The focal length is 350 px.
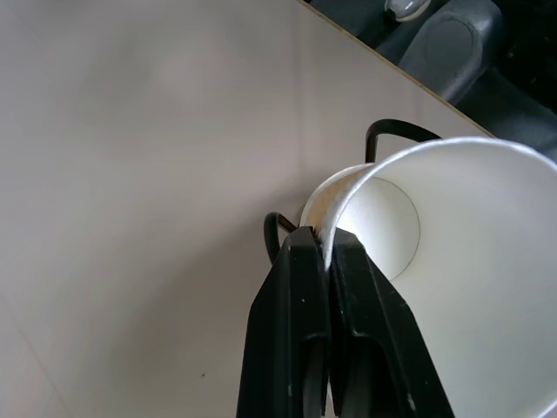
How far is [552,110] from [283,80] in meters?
0.33

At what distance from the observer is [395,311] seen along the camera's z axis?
0.206 feet

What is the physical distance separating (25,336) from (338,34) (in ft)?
1.29

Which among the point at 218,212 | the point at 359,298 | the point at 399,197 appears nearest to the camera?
the point at 359,298

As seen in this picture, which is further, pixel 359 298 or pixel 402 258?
pixel 402 258

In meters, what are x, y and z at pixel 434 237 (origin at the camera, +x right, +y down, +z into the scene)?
(0.069, 0.012, 0.151)

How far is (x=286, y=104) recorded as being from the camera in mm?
300

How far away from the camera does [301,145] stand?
29.2 centimetres

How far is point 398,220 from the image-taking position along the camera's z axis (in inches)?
6.23

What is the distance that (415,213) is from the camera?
157 millimetres

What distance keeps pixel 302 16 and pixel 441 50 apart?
188mm

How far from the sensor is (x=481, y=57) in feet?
1.24

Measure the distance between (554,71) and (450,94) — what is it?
0.333 feet

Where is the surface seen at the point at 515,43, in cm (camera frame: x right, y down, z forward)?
(25.7, -18.2, 36.7)

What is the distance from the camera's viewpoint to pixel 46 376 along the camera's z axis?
30.0 centimetres

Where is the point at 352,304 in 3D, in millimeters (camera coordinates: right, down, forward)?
(13, 17, 63)

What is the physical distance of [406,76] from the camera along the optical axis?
0.921ft

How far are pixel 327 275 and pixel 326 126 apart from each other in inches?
9.26

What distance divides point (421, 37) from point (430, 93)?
18.4 cm

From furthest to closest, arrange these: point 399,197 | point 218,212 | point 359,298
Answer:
point 218,212 > point 399,197 > point 359,298

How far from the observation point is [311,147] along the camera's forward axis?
29.0 centimetres

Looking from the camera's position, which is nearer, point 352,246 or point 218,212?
point 352,246

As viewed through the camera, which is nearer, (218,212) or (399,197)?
(399,197)
